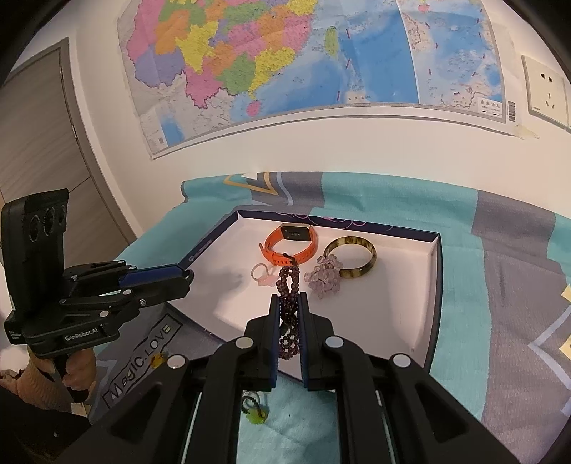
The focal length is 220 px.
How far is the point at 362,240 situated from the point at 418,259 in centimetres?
7.3

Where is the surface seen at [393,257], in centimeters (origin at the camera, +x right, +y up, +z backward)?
(12.2, -1.3, -23.0)

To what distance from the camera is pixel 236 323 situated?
0.215 m

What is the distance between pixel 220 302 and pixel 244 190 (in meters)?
0.288

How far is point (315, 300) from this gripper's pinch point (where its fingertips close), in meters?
0.093

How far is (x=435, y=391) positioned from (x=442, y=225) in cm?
28.7

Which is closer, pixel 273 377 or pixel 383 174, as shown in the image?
pixel 273 377

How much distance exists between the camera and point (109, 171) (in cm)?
96.9

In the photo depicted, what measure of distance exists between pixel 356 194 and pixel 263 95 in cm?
23.5

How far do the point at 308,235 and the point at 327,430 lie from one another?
0.221m

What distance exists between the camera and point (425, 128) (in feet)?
0.731

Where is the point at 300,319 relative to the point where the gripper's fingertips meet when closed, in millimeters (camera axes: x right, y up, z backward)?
(5, 3, 32)

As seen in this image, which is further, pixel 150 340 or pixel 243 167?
pixel 243 167

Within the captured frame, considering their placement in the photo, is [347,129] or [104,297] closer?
[104,297]

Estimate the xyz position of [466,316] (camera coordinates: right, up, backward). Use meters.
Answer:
(0.172, -0.066, -0.147)

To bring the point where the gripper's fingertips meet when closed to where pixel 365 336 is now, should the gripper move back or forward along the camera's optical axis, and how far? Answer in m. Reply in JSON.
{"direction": "forward", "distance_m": 0.043}

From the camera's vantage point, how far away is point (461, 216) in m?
0.242

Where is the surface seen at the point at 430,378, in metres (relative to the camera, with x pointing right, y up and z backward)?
(0.049, -0.045, -0.052)

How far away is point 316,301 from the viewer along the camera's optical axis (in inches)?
8.46

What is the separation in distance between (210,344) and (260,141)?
356mm

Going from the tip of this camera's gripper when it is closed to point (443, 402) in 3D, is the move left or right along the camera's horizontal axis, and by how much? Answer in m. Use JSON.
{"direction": "right", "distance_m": 0.047}

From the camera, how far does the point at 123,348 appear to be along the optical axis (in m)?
0.210

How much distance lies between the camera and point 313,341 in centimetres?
8.2

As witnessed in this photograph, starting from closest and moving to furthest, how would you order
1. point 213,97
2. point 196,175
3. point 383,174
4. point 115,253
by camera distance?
1. point 383,174
2. point 213,97
3. point 196,175
4. point 115,253

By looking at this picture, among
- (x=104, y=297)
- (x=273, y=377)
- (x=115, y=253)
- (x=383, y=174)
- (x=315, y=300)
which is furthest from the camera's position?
(x=115, y=253)

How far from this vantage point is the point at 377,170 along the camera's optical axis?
0.305 metres

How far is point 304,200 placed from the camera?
1.294ft
